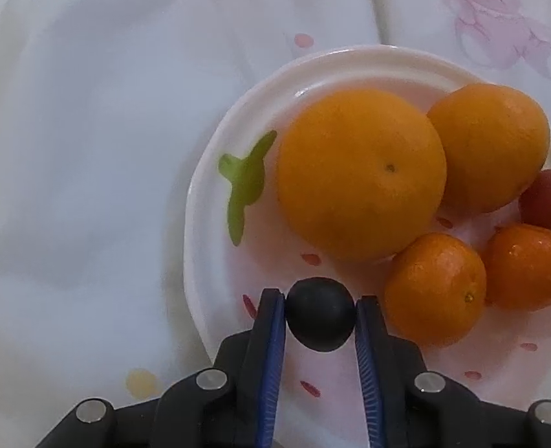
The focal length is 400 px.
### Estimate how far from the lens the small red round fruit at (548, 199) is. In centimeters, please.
~15.4 cm

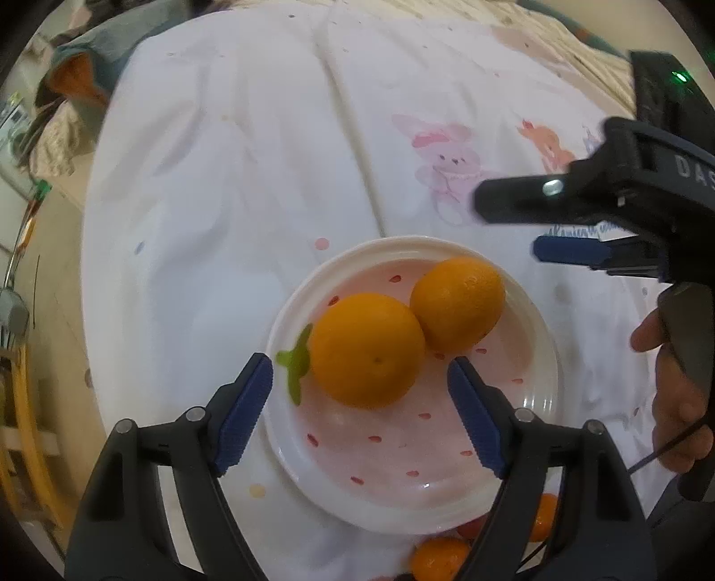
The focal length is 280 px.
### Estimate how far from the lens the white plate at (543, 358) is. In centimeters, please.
~16.2 cm

